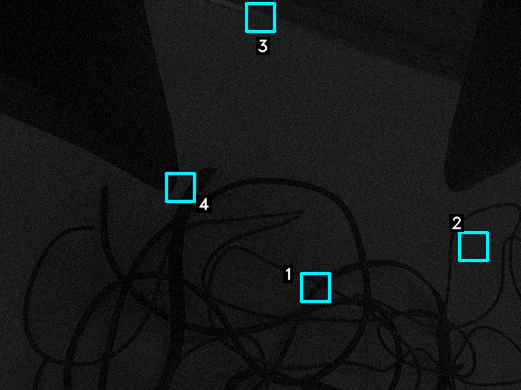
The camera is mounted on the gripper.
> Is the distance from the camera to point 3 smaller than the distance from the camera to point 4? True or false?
false
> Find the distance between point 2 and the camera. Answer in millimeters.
314 millimetres
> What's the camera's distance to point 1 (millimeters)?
272 millimetres
